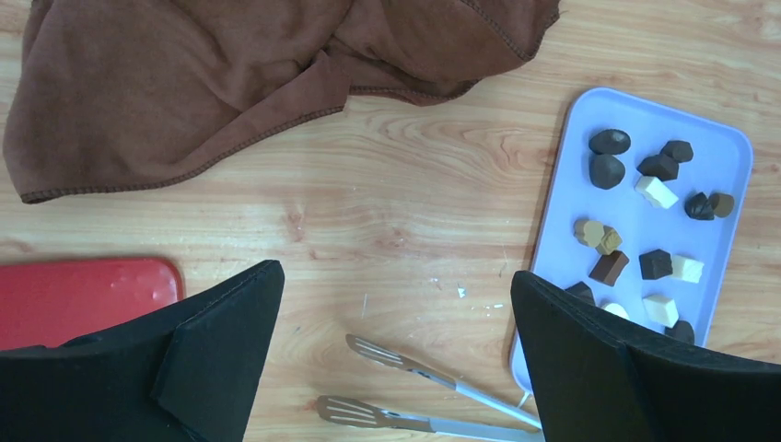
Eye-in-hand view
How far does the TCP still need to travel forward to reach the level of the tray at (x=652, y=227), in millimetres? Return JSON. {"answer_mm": 186}
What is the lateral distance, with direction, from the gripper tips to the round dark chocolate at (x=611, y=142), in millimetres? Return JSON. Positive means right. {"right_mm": 198}
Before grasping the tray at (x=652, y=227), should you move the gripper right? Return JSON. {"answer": true}
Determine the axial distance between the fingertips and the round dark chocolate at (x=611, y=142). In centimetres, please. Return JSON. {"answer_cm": 22.1}
